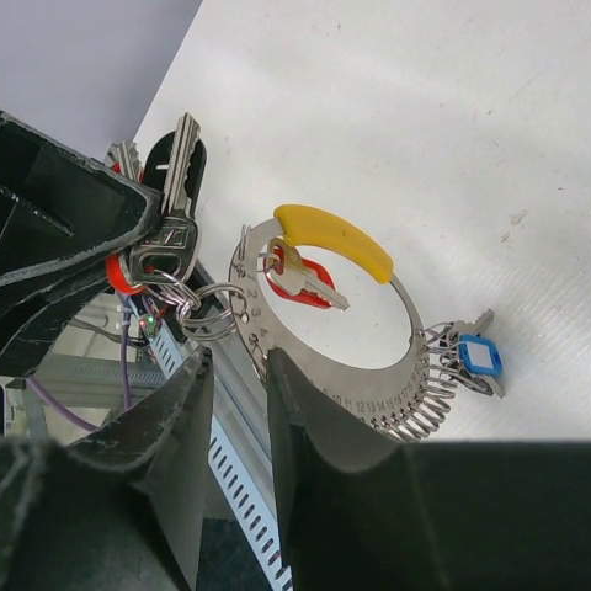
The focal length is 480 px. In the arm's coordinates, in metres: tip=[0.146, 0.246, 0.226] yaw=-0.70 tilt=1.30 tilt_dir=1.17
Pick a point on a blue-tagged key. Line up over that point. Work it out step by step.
Blue-tagged key: pixel (479, 353)
Where the gripper would land: (352, 374)
Gap right in the image ≈ 0.006 m
Gap up in the image ≈ 0.023 m
Image right, in the arm's axes = (cos(yaw), sin(yaw)) = (cos(-0.70), sin(-0.70)) = (0.765, -0.644)
Image up, in the arm's axes = (-sin(yaw), cos(yaw)) = (0.644, 0.765)
Move = gap right * image right + gap up * image up = 0.006 * (0.765, -0.644) + 0.023 * (0.644, 0.765) = (0.019, 0.014) m
Target = tip + move = (0.146, 0.246) + (0.019, 0.014) = (0.165, 0.260) m
Distance to move = sqrt(0.019^2 + 0.014^2) = 0.024 m
Lined up before moving (within 0.02 m)? 0.024 >= 0.02, so no
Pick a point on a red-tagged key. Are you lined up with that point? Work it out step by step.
Red-tagged key: pixel (307, 298)
Where the gripper would land: (352, 374)
Gap right in the image ≈ -0.018 m
Gap up in the image ≈ 0.034 m
Image right, in the arm's axes = (cos(yaw), sin(yaw)) = (cos(-0.70), sin(-0.70)) = (0.765, -0.644)
Image up, in the arm's axes = (-sin(yaw), cos(yaw)) = (0.644, 0.765)
Move = gap right * image right + gap up * image up = -0.018 * (0.765, -0.644) + 0.034 * (0.644, 0.765) = (0.008, 0.038) m
Target = tip + move = (0.146, 0.246) + (0.008, 0.038) = (0.154, 0.284) m
Distance to move = sqrt(0.008^2 + 0.038^2) = 0.039 m
Lined up (within 0.02 m)? 0.039 >= 0.02, so no
